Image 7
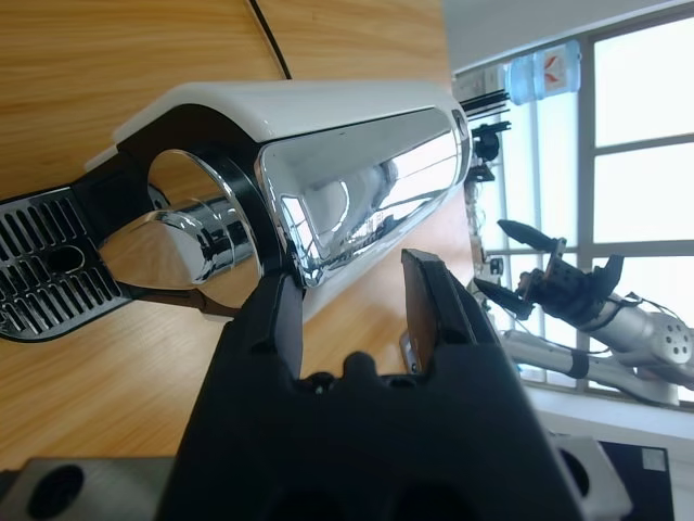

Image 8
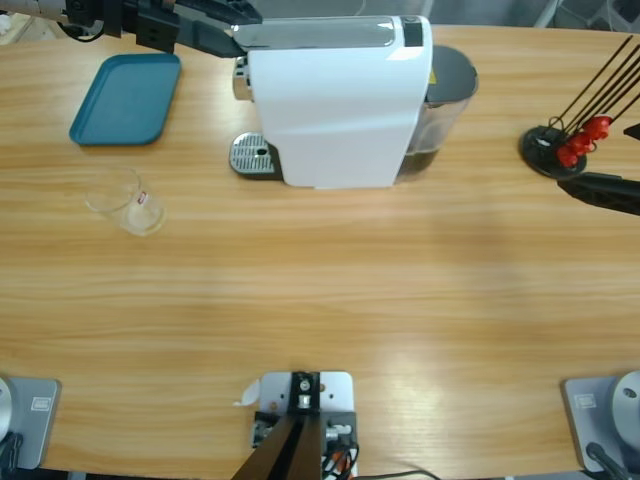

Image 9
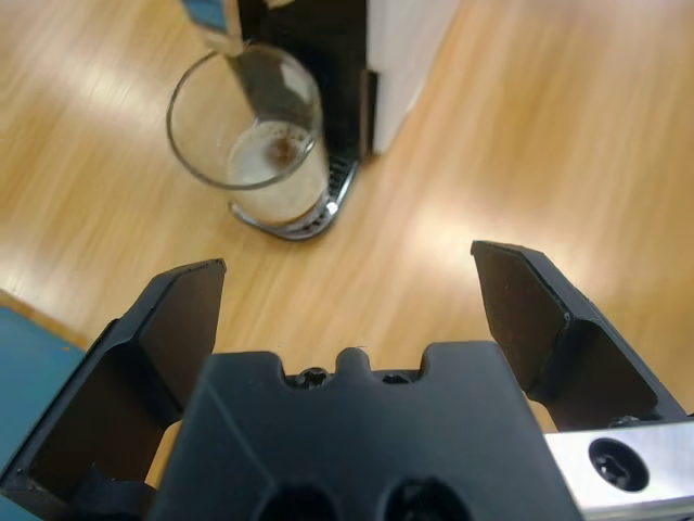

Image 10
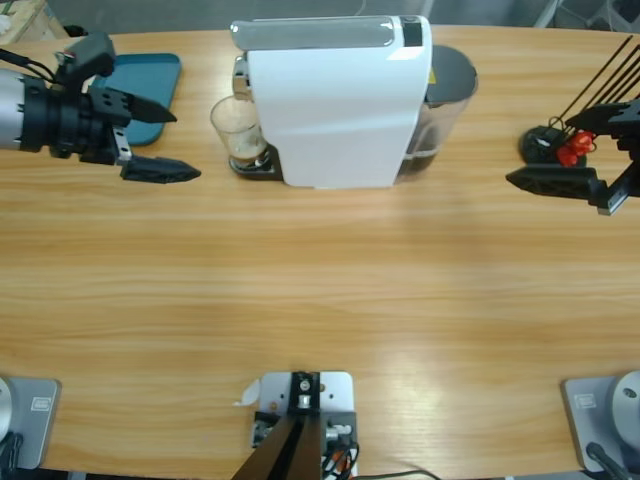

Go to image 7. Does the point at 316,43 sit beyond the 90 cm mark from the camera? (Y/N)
N
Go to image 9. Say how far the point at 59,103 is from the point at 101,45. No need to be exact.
6 cm
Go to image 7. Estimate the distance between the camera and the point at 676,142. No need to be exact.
160 cm
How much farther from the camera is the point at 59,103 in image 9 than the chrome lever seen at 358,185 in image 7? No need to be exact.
14 cm
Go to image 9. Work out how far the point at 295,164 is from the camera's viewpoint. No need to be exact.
15 cm
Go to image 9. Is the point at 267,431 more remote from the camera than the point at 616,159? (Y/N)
N
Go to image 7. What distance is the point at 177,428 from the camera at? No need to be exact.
28 cm
